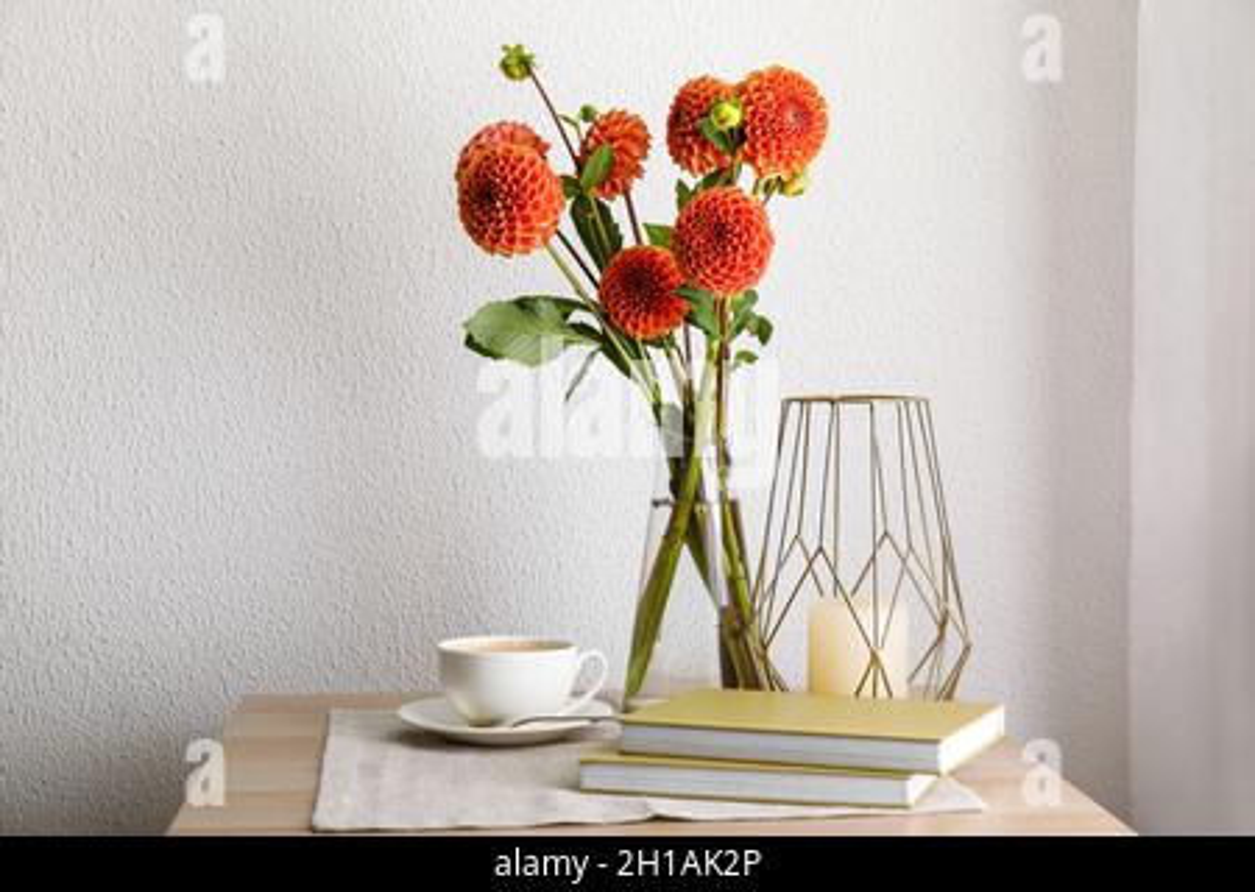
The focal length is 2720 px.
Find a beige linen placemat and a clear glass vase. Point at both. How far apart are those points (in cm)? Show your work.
Beige linen placemat: at (508, 787), depth ≈ 175.1 cm
Clear glass vase: at (695, 595), depth ≈ 191.6 cm
Offset across the image ≈ 16.9 cm
Depth offset = 191.6 - 175.1 = 16.5 cm
Distance = √(offset across the image² + depth offset²) = √(16.9² + 16.5²) = 23.6 cm
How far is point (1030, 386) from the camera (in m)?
2.271
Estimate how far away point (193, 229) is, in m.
2.195
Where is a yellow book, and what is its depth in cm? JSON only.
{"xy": [815, 731], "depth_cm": 169.6}
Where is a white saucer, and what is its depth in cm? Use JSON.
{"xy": [495, 737], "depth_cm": 186.5}
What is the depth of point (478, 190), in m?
1.882
